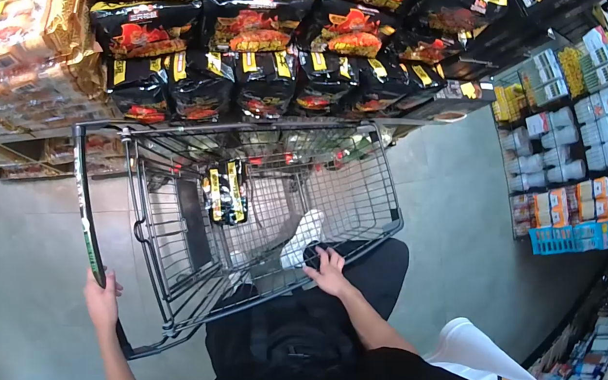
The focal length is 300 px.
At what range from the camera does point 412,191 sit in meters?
1.918

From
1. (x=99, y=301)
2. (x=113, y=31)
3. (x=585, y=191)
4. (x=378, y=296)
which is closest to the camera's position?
(x=113, y=31)

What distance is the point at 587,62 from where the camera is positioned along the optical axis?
1.193 metres

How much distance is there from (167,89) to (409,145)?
175.7cm

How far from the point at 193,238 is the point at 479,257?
83.56 inches

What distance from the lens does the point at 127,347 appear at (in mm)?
467

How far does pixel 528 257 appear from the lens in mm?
2108

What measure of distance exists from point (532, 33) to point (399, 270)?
2.432ft

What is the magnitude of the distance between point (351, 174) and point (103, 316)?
975 mm

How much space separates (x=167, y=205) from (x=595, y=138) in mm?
2716

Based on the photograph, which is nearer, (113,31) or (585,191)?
(113,31)

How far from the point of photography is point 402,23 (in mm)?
524

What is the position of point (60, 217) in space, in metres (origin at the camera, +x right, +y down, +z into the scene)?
(-1.280, 0.195, 1.189)

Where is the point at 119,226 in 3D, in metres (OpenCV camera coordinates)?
(-0.921, 0.211, 1.285)

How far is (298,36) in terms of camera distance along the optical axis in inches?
21.91

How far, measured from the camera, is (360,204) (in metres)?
1.129

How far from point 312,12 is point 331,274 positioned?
565mm

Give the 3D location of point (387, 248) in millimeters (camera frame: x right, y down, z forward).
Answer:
(241, 175, 847)

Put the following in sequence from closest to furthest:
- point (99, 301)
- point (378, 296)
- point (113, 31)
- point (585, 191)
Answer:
point (113, 31)
point (99, 301)
point (378, 296)
point (585, 191)

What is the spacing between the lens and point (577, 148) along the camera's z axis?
1614 millimetres

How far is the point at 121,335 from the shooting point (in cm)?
46.5

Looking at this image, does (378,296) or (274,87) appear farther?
(378,296)

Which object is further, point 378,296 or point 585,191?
point 585,191
